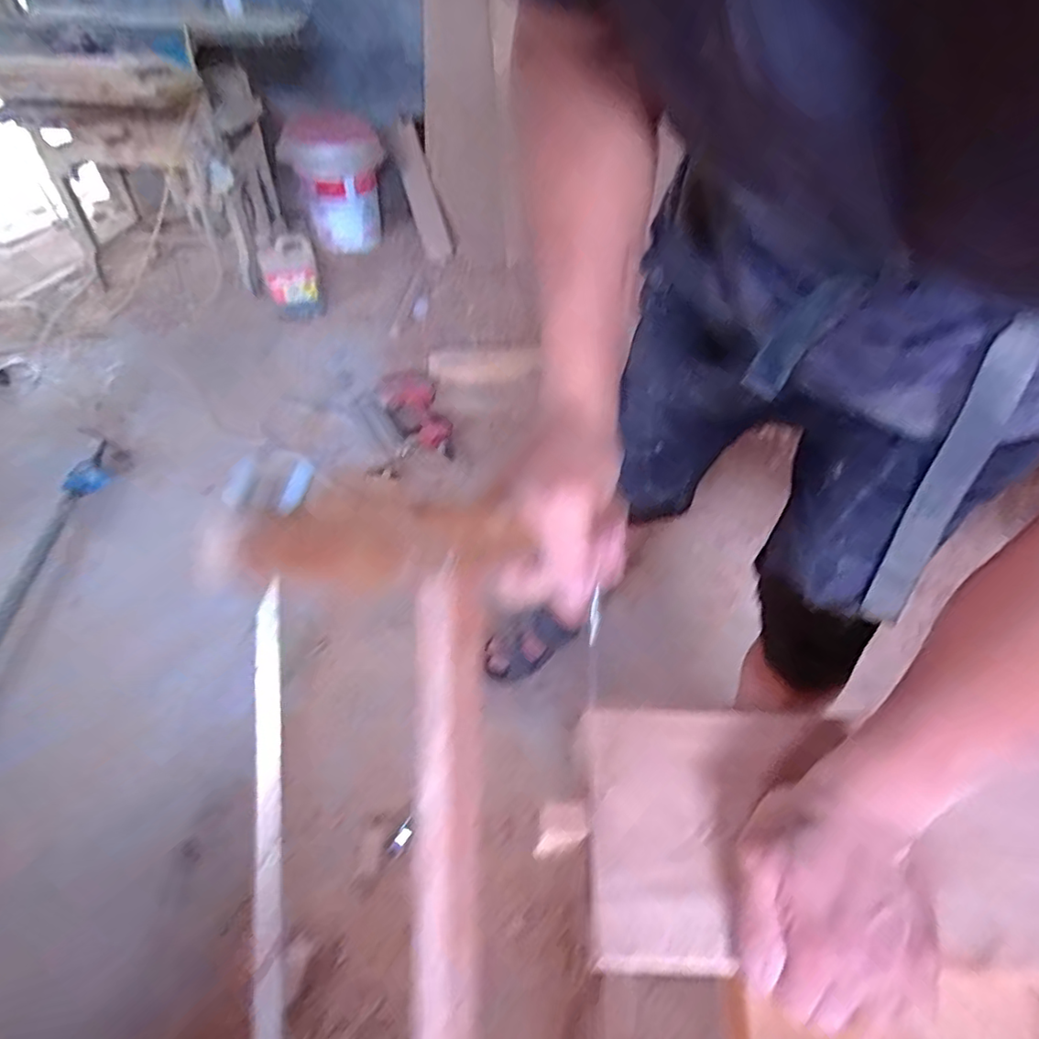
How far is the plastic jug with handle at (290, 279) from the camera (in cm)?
170.8
